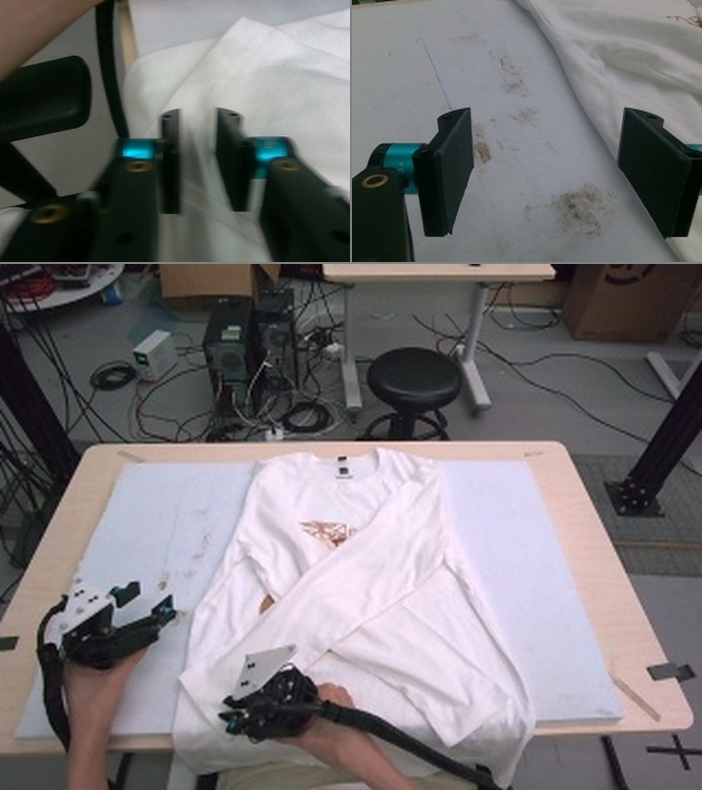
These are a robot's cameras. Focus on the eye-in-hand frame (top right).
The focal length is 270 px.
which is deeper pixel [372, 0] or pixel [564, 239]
pixel [372, 0]

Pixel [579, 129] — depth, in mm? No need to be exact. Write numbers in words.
one hundred eighty-one millimetres

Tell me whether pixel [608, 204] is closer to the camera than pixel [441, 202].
no

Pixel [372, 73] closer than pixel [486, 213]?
no

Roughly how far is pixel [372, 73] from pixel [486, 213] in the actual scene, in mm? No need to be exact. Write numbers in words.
one hundred sixty-five millimetres

